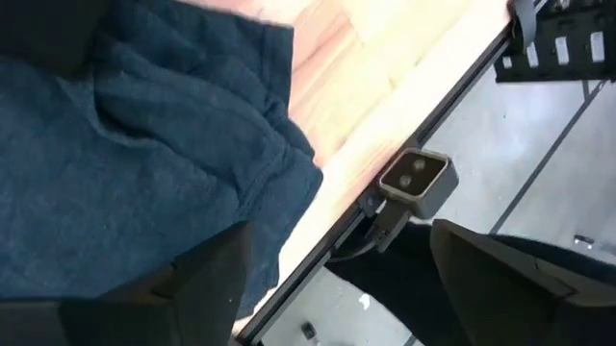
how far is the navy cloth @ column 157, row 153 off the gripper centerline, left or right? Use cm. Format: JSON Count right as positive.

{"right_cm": -7.8}

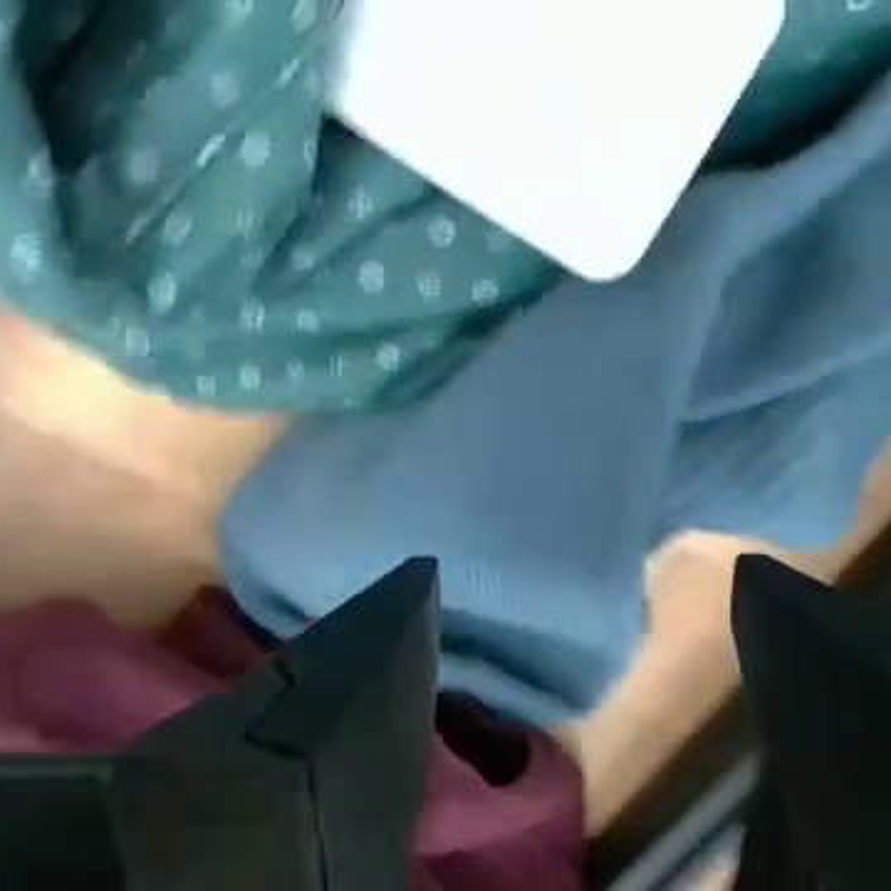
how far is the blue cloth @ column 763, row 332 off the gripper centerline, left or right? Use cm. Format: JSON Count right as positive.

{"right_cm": 3.7}

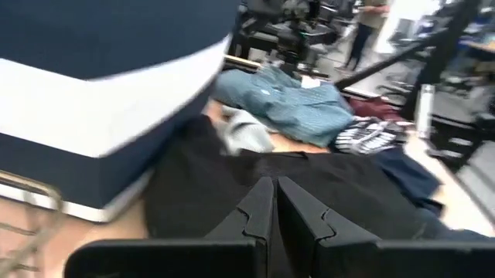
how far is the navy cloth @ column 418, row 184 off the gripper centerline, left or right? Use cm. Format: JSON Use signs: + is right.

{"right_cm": 26.1}

